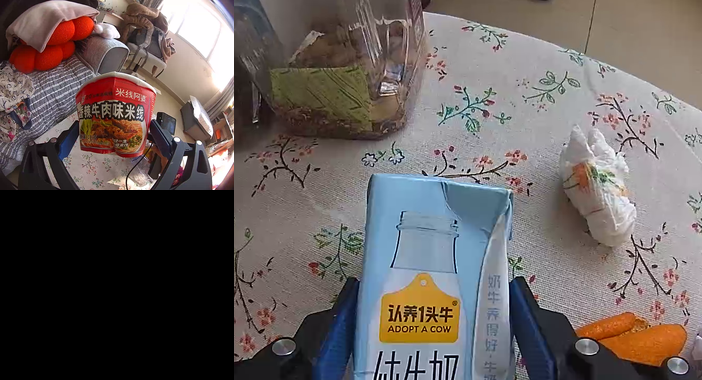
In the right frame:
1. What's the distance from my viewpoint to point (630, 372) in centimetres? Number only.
6.7
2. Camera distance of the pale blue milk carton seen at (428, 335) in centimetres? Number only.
9.1
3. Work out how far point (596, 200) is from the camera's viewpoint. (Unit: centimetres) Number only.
14.3
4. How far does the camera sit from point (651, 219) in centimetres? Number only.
16.3
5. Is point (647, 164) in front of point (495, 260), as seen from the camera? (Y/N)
N
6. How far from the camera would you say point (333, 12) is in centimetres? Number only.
11.9
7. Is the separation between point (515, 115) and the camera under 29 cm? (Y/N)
Y
